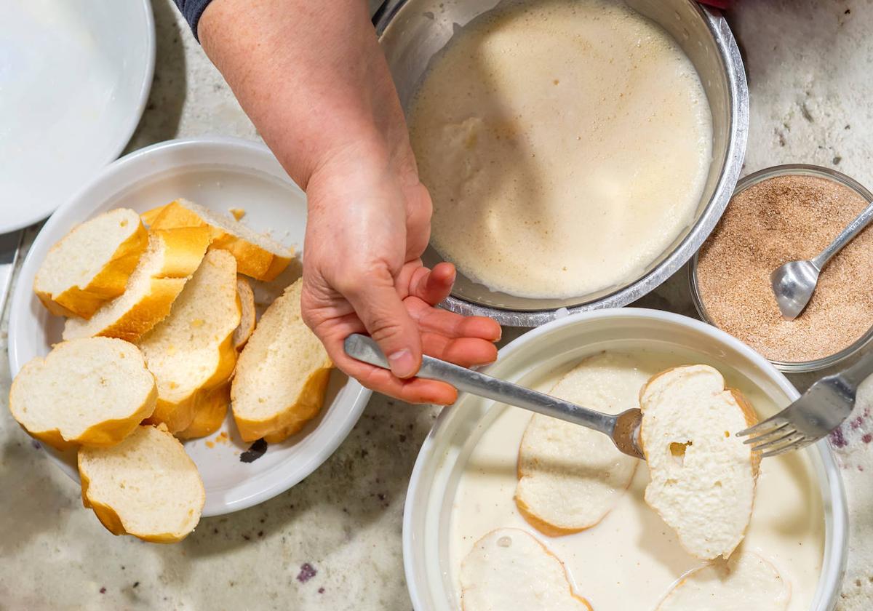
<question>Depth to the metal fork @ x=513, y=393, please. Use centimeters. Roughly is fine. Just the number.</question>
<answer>63</answer>
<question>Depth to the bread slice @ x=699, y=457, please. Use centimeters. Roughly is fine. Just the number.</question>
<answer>62</answer>
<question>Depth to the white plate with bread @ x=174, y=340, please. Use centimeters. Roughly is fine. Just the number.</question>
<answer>72</answer>
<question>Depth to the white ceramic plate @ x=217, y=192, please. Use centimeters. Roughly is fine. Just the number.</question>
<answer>76</answer>
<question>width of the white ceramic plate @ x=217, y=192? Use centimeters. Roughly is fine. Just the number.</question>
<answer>21</answer>
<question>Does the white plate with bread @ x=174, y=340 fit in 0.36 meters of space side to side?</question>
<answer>Yes</answer>
